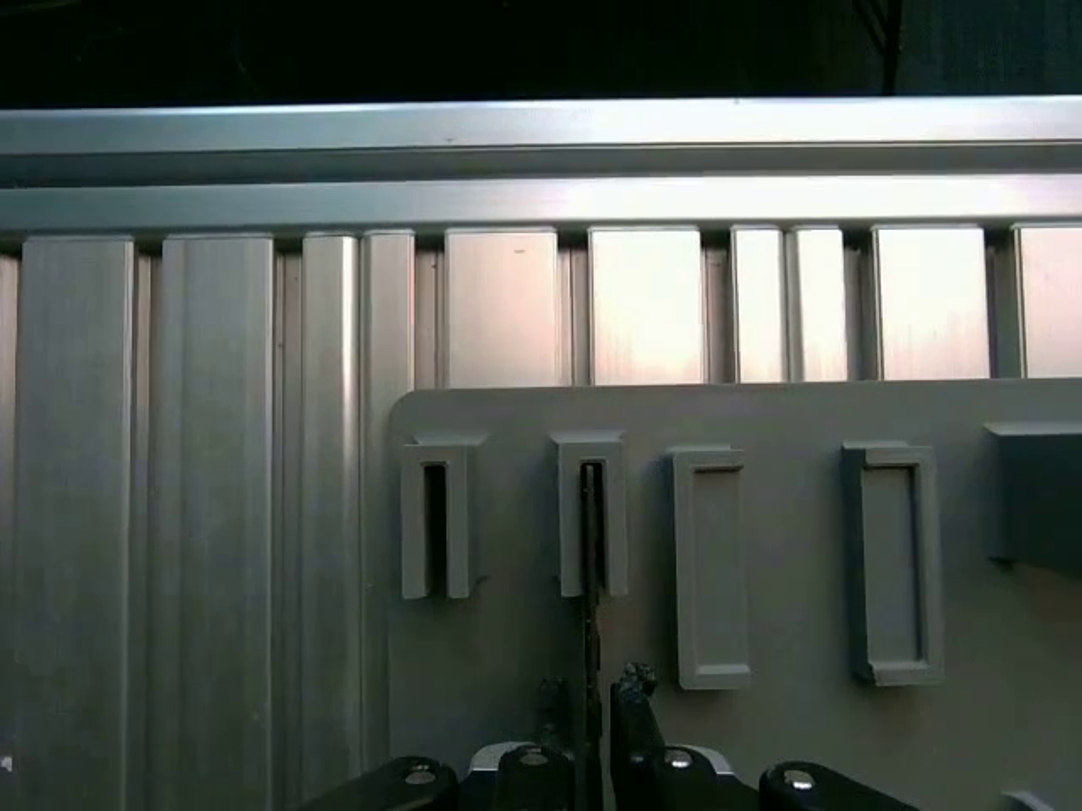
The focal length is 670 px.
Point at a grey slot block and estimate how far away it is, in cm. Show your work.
Pixel: (891, 511)
Opposite edges: (889, 443), (898, 685)
Apparent span = sqrt((898 - 889)^2 + (685 - 443)^2) = 242 px
True span: about 5.9 cm
Depth = focal length * true span / apparent span = 670 * 5.9 / 242 = 16.3 cm
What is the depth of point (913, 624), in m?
0.165
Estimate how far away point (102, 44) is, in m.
1.034
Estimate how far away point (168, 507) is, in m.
0.181
